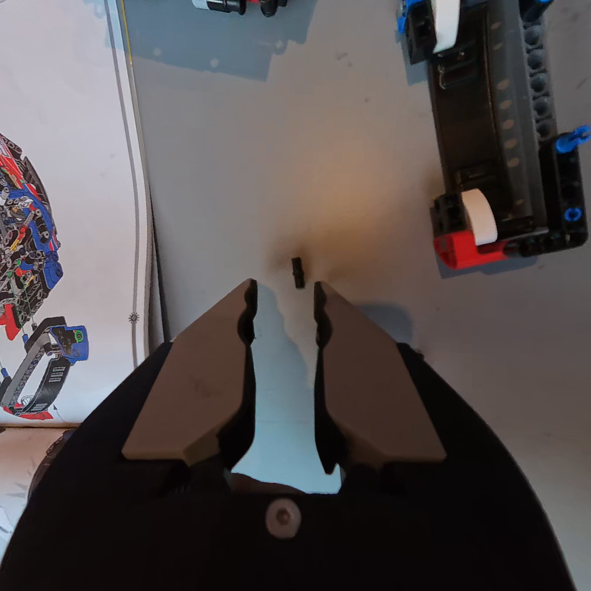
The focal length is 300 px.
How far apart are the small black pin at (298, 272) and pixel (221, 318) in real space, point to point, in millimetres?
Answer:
62 millimetres
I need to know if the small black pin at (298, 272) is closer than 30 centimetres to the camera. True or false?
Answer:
True
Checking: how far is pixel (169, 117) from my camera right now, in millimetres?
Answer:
162 millimetres
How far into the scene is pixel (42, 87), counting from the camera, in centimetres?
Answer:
17.1 centimetres
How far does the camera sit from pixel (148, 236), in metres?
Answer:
0.165 metres
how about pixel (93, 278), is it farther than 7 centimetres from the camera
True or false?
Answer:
True
